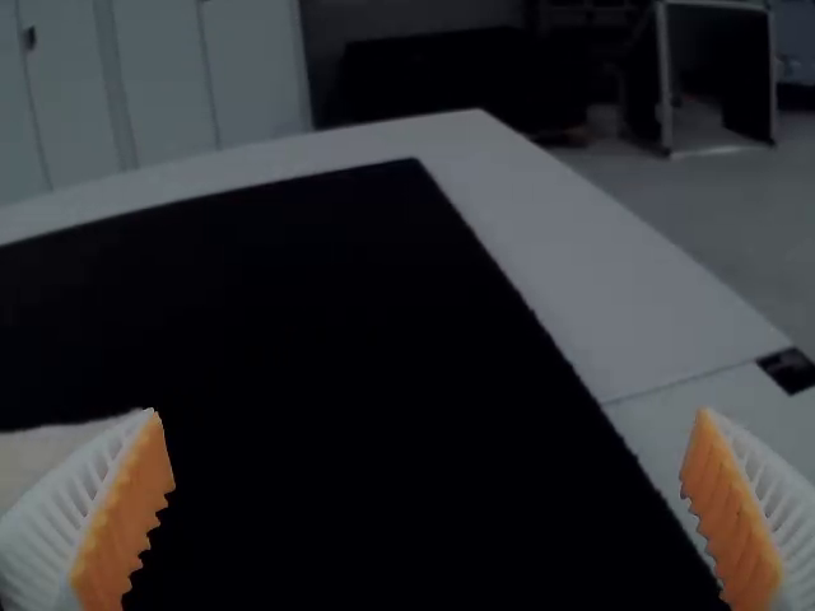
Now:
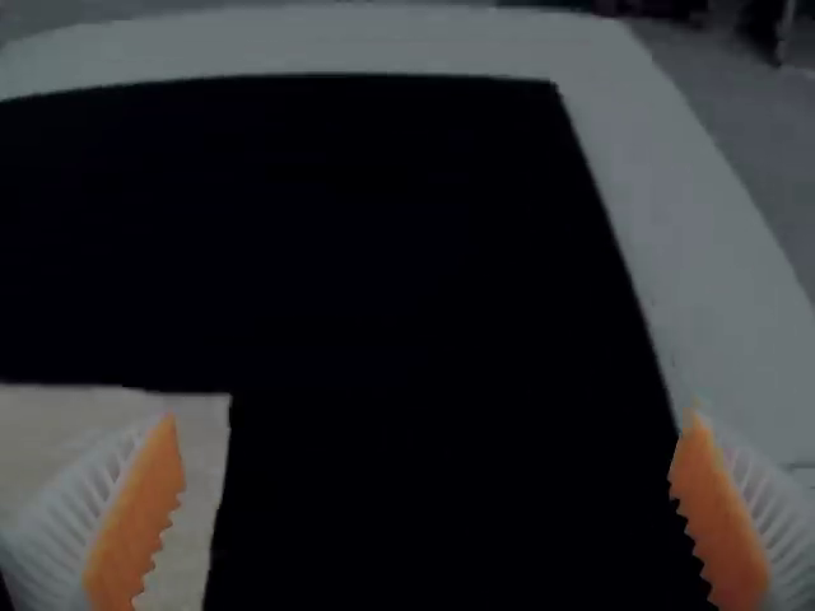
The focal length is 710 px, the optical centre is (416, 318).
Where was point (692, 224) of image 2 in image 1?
[562, 216]
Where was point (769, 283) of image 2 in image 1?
[648, 235]
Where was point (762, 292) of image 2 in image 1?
[641, 242]
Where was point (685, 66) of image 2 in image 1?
hidden
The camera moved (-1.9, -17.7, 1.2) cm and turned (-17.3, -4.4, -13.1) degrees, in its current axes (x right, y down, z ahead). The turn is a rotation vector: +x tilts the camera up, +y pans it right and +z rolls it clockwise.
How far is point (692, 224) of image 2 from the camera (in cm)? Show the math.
Same point in image 1: (562, 216)
Lens distortion: too large to triangulate
Depth by eye ≈ 63.0 cm
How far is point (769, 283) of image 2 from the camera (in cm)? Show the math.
Same point in image 1: (648, 235)
Lens distortion: too large to triangulate
Depth by eye ≈ 57.8 cm
